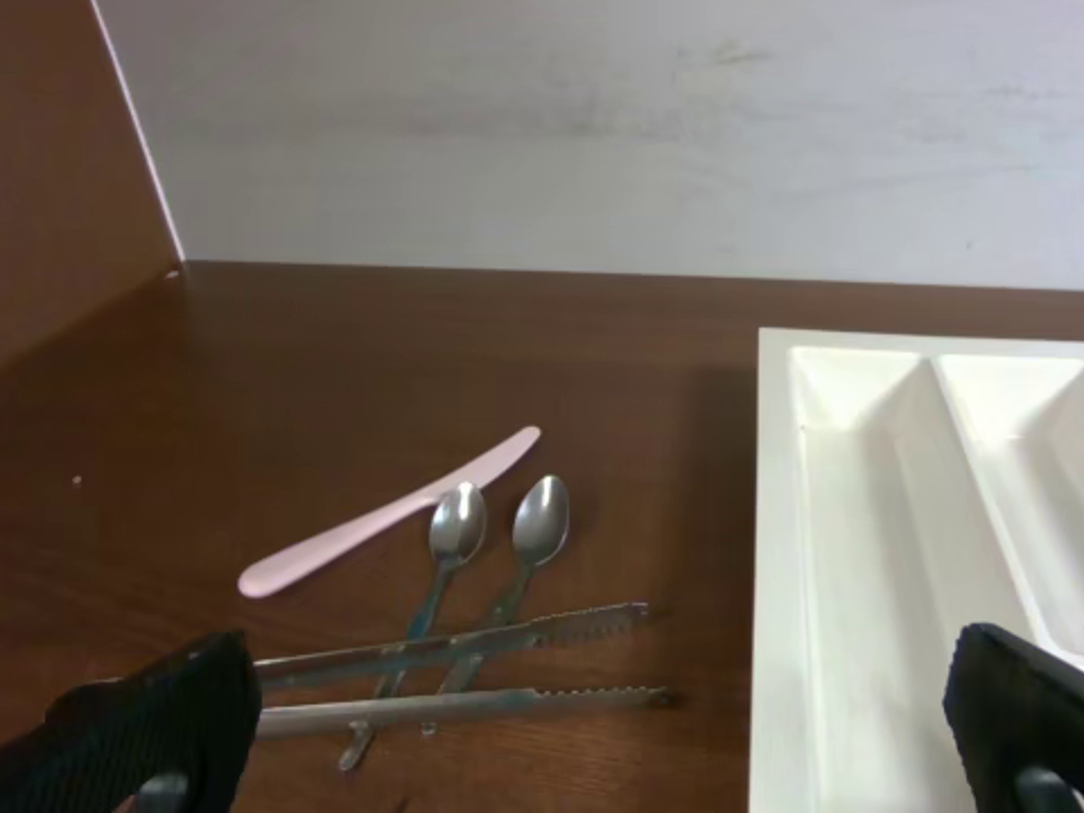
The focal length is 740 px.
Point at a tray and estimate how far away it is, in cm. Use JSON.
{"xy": [983, 495], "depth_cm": 30.1}
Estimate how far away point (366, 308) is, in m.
0.592
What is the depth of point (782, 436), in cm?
34.2
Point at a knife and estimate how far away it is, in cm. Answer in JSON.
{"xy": [276, 572], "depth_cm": 34.5}
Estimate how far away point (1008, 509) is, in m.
0.368
